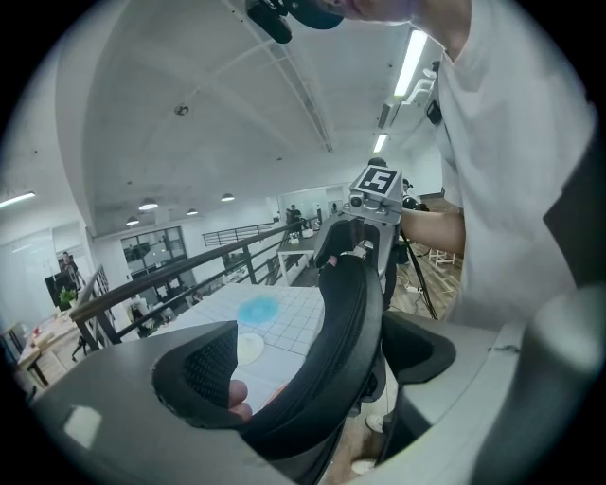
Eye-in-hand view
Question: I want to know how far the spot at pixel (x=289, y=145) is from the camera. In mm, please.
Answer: It's roughly 4594 mm from the lens.

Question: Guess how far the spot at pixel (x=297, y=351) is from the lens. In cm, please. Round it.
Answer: It's 51 cm away.

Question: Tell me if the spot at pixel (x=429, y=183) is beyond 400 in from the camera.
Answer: No.

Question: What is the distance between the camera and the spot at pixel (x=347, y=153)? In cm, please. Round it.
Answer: The spot at pixel (x=347, y=153) sits about 548 cm away.

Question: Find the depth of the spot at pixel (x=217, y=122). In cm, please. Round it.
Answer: The depth is 254 cm.

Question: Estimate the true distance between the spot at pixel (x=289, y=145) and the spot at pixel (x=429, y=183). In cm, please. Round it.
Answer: They're about 521 cm apart.

